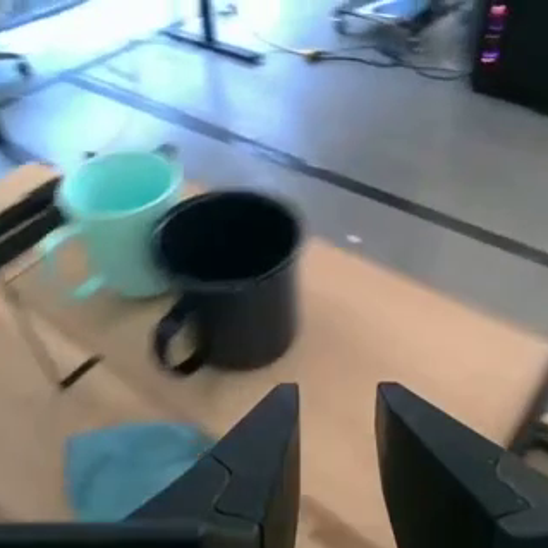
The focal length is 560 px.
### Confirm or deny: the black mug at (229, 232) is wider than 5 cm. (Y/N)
Y.

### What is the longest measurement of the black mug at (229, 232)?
12.4 cm.

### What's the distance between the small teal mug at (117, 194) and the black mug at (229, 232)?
10.7 cm.

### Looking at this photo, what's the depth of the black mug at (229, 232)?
40.4 cm.

